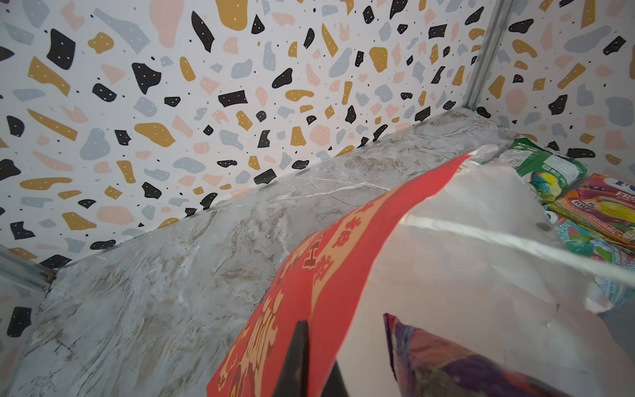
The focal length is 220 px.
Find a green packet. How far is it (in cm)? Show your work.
Location: (547, 171)
Edge pixels: (514, 141), (566, 187)
Apparent size = √((566 - 514)² + (187 - 141)²) = 69 px
Actual size ≈ 13.9 cm
Distance from the camera = focal length · actual size / apparent size = 220 · 13.9 / 69 = 44.3 cm
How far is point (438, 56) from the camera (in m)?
0.566
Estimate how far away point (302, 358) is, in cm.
7.4
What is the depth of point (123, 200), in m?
0.484
